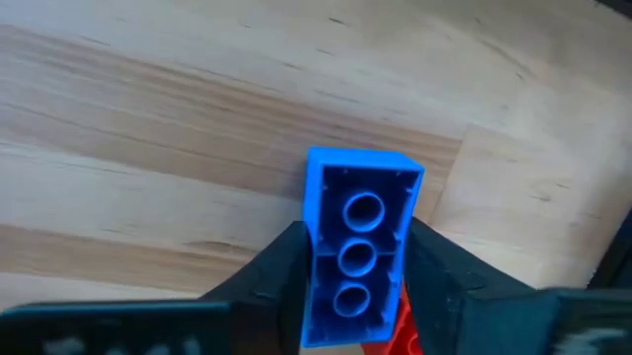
The blue block at x=357, y=242 and the spot at x=395, y=104 sit about 54 millimetres from each other.
The photo places the blue block at x=357, y=242 at a depth of 92 millimetres.
As the crow flies, the spot at x=225, y=154 to the spot at x=103, y=108 is 39 millimetres.
As the crow flies, the spot at x=91, y=269 to the spot at x=382, y=270 is 100 millimetres.
Ranking the spot at x=225, y=154 and the spot at x=606, y=156 by depth, the farther comes out as the spot at x=606, y=156.
The camera sees the spot at x=227, y=34 at a depth of 98 millimetres.
